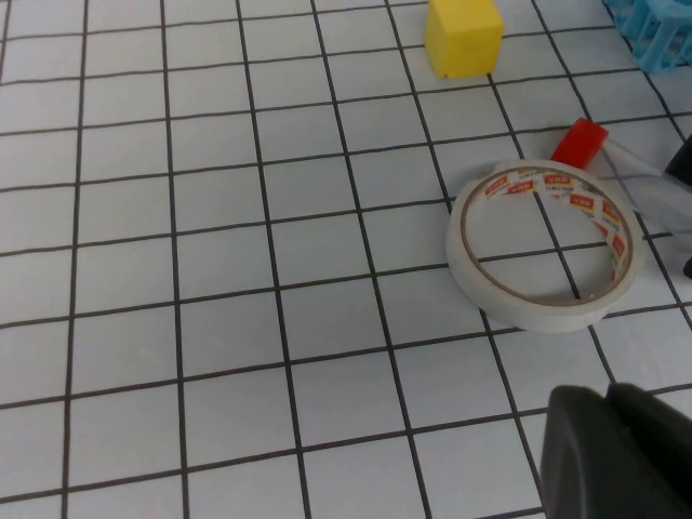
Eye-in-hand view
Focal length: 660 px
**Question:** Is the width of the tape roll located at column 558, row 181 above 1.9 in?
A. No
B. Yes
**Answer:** B.

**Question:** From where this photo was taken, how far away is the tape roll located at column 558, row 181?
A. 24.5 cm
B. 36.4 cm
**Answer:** B.

